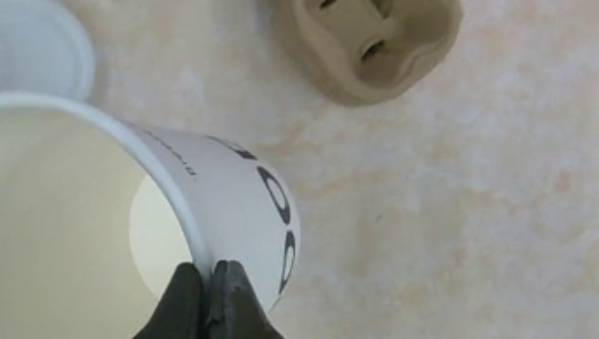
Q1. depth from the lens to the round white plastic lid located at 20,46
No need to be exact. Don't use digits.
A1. forty-seven centimetres

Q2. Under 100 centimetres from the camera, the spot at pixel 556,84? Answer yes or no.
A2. yes

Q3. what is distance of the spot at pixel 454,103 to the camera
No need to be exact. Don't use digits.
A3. sixty centimetres

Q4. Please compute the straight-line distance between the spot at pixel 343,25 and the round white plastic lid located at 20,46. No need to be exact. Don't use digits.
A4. twenty-two centimetres

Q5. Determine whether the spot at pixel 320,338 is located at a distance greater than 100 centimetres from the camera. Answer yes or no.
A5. no

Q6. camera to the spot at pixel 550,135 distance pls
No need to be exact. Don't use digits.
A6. sixty-three centimetres

